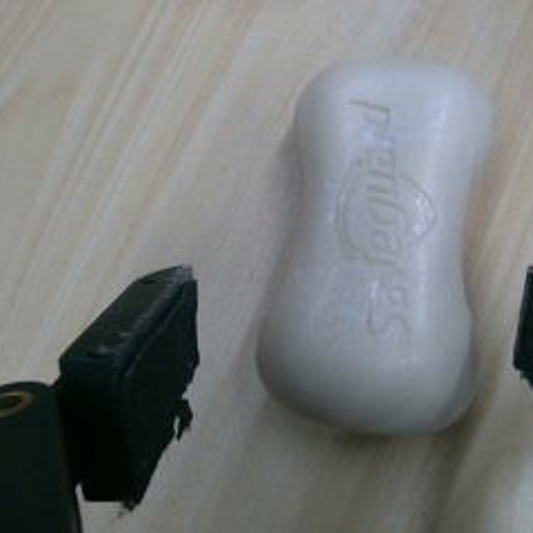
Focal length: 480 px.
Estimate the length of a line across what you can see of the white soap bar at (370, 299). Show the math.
True span: about 8.7 cm
Endpoints: (362, 430), (386, 59)
Apparent span = sqrt((386 - 362)^2 + (430 - 59)^2) = 372 px
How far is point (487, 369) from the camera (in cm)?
12.8
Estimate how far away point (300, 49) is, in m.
0.157
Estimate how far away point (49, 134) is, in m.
0.163
